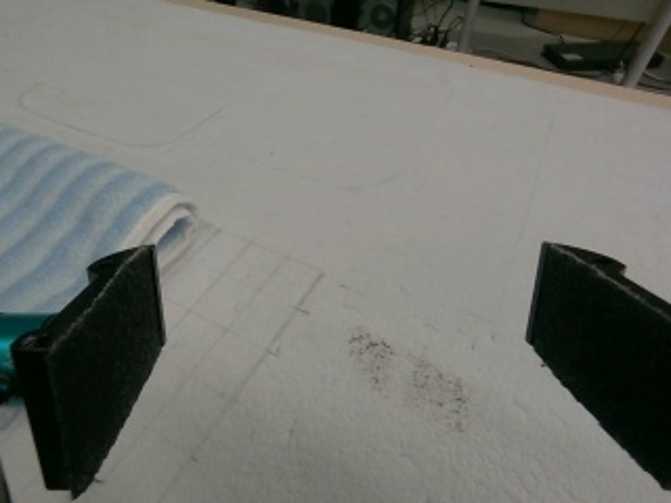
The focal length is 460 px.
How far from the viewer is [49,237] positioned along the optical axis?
21.3cm

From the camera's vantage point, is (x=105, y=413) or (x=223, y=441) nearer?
(x=105, y=413)

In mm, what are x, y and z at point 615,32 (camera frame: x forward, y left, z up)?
(2041, -1190, 938)

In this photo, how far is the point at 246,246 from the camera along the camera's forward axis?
218 millimetres

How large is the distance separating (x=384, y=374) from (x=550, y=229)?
12.6 centimetres

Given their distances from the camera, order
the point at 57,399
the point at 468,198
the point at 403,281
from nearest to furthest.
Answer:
the point at 57,399 → the point at 403,281 → the point at 468,198

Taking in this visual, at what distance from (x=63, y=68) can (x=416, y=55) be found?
289mm

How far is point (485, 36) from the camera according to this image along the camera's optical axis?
7.118 feet

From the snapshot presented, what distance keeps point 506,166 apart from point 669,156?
105mm

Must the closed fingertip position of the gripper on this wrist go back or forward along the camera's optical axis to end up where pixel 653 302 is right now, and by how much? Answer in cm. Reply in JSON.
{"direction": "back", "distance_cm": 3.9}

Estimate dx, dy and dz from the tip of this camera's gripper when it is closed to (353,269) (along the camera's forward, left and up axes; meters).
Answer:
(0.100, -0.009, -0.002)

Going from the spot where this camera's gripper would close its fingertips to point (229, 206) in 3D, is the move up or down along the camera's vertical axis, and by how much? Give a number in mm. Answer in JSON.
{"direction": "up", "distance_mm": 30}

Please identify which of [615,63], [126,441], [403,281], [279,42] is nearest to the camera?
[126,441]

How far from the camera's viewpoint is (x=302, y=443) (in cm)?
15.4

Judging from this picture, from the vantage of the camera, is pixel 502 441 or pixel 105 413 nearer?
pixel 105 413

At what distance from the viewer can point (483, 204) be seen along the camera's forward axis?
0.830 ft

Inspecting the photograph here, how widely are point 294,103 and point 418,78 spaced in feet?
0.34

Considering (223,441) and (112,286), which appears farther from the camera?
(223,441)

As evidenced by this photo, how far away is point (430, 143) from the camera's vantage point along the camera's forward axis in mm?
294

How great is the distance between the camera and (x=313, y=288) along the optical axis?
0.20 meters

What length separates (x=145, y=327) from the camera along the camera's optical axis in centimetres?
9.0

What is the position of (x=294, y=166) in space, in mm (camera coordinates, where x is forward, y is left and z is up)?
(267, 25, 50)

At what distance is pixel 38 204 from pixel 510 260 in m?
0.24

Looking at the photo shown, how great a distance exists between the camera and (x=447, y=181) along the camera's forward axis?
0.871 feet

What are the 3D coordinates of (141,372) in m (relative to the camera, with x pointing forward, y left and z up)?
(0.087, 0.038, -0.024)

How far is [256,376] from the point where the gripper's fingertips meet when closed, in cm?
7.6

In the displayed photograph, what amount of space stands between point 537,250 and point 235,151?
0.18m
